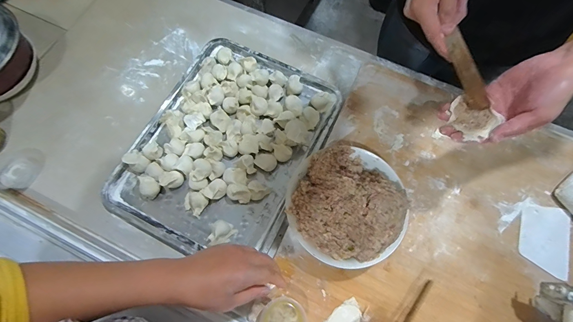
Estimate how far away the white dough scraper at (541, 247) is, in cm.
52.4
